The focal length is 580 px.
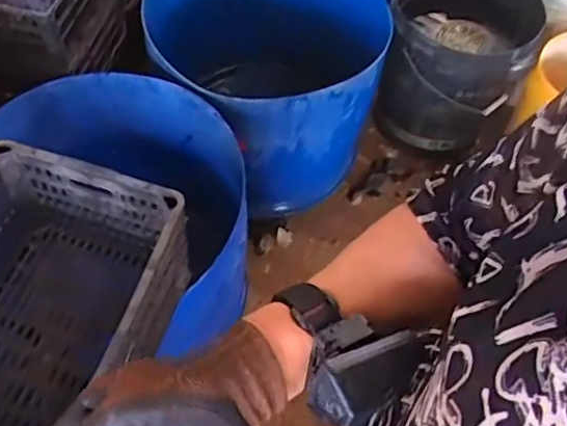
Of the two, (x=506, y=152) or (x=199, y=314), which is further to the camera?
(x=199, y=314)

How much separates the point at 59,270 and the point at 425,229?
2.340 feet

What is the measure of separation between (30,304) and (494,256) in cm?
79.8

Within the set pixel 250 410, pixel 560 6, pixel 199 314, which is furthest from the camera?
pixel 560 6

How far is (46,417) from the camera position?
0.773 meters

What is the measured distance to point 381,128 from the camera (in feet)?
5.436

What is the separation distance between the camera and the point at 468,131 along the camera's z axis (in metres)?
1.491

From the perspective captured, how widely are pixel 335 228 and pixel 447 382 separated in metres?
1.282

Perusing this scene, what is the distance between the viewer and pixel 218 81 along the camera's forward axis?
173.8 cm

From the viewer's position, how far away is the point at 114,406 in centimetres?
28.2

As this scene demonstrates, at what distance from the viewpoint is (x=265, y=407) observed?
1.060 feet

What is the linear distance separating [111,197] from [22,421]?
327mm

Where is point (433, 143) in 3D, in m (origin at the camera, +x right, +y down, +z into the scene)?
(0.390, -0.182, 1.570)

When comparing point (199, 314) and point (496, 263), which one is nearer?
point (496, 263)

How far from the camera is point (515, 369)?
0.210 metres

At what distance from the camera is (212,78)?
1.707m

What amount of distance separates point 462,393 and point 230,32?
150.5cm

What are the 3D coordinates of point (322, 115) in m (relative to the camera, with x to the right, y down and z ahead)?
(0.081, -0.210, 1.262)

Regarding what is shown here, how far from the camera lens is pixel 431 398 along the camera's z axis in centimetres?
24.7

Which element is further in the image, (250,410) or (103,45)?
(103,45)

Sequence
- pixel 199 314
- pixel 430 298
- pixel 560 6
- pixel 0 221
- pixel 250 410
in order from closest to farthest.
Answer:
pixel 250 410 → pixel 430 298 → pixel 0 221 → pixel 199 314 → pixel 560 6

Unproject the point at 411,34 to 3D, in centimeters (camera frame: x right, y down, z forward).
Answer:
(29.2, -41.2, 136.7)

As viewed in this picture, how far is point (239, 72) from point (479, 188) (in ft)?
4.633
